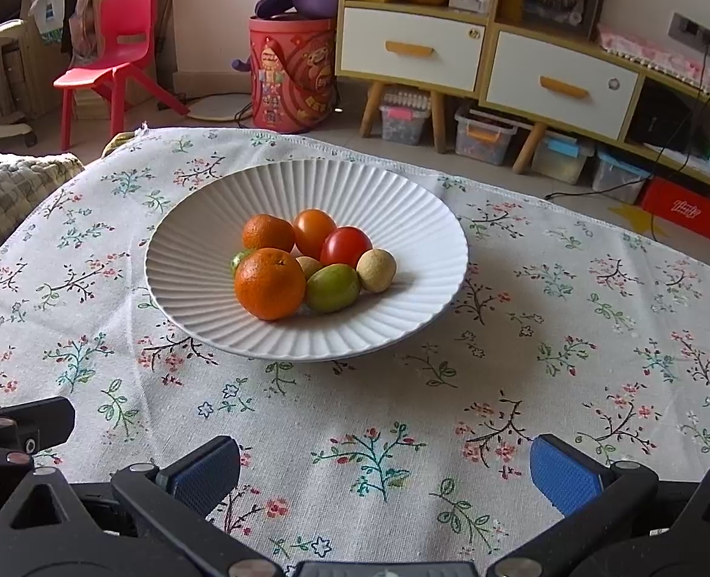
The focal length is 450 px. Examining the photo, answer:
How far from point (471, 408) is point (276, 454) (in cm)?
11.1

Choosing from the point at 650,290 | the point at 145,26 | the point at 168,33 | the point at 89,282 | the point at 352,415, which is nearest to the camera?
the point at 352,415

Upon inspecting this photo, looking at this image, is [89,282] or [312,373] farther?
[89,282]

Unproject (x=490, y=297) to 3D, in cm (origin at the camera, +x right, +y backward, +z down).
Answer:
(9.8, -31.7, 0.6)

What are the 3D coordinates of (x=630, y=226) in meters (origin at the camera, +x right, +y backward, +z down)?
(0.726, -1.035, -0.183)

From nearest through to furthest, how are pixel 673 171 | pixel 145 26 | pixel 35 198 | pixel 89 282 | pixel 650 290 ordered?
pixel 89 282
pixel 650 290
pixel 35 198
pixel 673 171
pixel 145 26

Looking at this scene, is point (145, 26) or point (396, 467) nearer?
point (396, 467)

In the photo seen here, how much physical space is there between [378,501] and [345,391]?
2.63 inches

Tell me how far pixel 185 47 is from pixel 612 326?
5.714 ft

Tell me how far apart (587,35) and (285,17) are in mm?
861

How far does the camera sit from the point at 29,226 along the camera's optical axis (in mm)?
348

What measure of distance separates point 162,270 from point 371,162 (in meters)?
0.250

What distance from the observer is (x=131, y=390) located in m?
0.238

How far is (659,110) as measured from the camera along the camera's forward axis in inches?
35.97

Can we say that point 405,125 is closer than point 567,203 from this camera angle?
No

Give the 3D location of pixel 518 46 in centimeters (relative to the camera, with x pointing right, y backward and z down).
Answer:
(37.9, -92.4, -59.2)

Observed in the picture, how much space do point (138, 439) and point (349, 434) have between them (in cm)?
11.7

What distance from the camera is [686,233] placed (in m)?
1.042

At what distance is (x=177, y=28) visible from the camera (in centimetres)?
142.7

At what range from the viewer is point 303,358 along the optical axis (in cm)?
21.2

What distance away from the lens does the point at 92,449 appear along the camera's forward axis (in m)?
0.208

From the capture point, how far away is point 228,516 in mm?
191

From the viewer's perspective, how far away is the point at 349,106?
1.344 m
